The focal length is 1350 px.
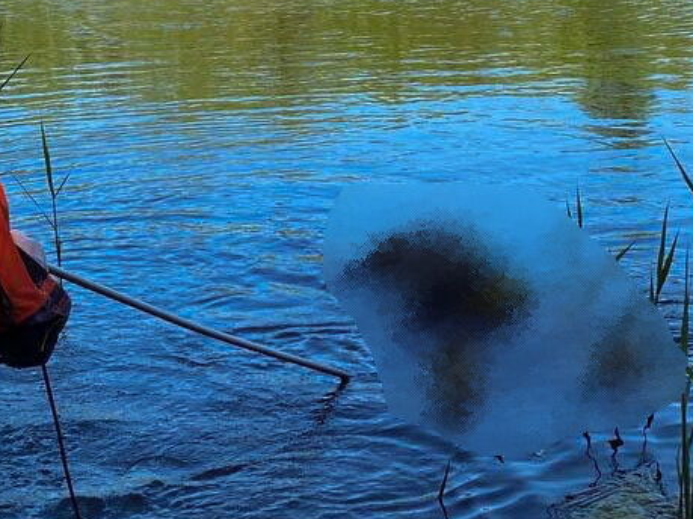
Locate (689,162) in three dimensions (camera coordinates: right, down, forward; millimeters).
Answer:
(2491, -716, 10085)

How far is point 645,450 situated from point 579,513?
1.97ft

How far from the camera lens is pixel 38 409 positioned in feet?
18.6

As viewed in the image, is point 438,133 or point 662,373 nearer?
point 662,373

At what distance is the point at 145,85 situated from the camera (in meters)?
14.6

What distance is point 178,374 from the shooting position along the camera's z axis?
20.1ft

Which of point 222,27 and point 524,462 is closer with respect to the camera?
point 524,462

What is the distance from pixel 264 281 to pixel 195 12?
1555cm

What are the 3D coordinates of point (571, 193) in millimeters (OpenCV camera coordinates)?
(1517, -449, 9302)

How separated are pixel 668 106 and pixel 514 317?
8.05m

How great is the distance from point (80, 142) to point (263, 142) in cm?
160

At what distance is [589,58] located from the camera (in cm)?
1569

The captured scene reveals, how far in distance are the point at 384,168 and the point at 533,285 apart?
5.64m

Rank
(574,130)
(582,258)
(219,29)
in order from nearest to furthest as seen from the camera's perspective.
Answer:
(582,258) → (574,130) → (219,29)

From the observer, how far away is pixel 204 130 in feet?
39.4

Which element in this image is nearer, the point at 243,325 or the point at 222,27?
the point at 243,325

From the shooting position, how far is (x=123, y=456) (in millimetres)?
5226

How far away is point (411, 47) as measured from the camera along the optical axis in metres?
17.3

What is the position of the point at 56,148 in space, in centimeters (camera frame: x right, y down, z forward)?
(-247, -95, 1133)

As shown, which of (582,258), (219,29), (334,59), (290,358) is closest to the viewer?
(582,258)

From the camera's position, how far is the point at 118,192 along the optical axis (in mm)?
9708

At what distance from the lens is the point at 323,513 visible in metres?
4.72

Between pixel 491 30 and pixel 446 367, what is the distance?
14.2 metres
